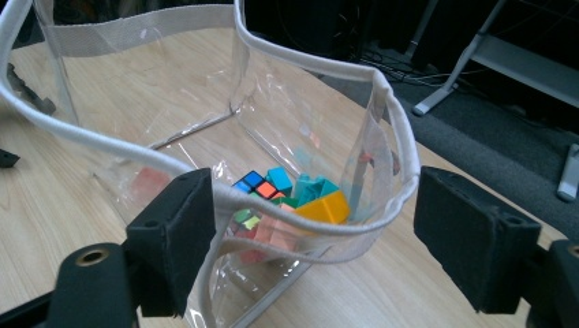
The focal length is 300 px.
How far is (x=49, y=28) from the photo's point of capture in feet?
0.698

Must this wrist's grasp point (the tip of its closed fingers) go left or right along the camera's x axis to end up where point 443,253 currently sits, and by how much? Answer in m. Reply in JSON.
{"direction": "right", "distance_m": 0.034}

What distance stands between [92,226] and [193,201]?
29.5 cm

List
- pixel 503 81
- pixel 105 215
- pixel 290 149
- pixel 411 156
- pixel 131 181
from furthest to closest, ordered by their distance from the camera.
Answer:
pixel 503 81 → pixel 290 149 → pixel 131 181 → pixel 105 215 → pixel 411 156

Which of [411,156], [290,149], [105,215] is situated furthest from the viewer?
[290,149]

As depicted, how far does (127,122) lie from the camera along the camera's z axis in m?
0.411

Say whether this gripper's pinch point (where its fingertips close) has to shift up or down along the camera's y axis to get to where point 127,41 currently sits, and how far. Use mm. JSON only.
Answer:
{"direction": "up", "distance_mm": 118}

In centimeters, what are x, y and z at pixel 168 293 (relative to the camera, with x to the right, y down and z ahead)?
(-2.7, 2.9, 6.6)

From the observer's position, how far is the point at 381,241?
13.59 inches

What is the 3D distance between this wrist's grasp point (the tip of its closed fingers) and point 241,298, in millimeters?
214

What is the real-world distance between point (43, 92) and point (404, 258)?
1.756 ft

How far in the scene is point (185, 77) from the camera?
0.498 meters

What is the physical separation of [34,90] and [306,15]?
1.374 meters

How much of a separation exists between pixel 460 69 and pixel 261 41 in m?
1.812

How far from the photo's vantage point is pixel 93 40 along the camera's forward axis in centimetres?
23.6

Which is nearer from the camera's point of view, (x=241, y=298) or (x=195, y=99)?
(x=241, y=298)

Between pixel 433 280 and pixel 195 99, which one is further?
pixel 195 99

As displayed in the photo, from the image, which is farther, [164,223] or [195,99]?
[195,99]

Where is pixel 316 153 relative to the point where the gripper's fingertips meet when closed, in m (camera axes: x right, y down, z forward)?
(0.029, -0.021, 0.311)

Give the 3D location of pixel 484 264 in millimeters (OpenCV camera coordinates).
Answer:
(45, 23, 68)

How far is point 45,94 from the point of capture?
42.1cm

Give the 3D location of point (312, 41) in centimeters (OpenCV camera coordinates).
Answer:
(12.6, -67.6, 164.1)

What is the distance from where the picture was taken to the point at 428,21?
1.795m

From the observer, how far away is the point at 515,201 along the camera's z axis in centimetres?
129.5

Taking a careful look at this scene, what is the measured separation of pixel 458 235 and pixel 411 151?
88 millimetres

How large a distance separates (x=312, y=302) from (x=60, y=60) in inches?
11.86

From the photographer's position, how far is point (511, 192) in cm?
132.9
